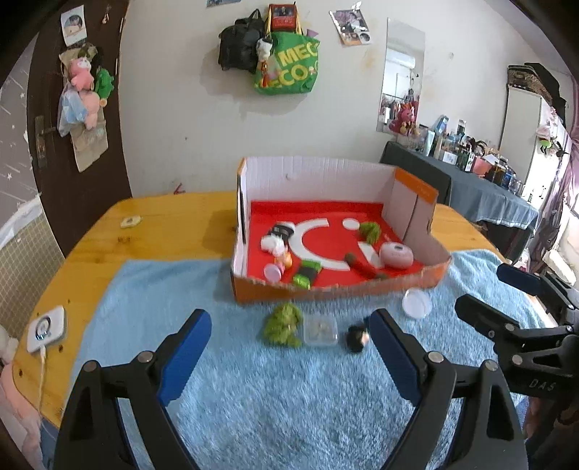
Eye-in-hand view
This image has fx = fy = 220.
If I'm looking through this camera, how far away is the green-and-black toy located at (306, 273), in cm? Its depth is about 25.9 cm.
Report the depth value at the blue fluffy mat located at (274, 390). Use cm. About 16.7 cm from the camera.
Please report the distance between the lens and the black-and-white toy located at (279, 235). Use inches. It's about 12.3 in away.
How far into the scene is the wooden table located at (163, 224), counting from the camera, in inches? It's 14.9 in away.
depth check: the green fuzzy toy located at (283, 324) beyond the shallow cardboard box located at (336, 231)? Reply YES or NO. NO
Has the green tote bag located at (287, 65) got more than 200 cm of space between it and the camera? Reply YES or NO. NO
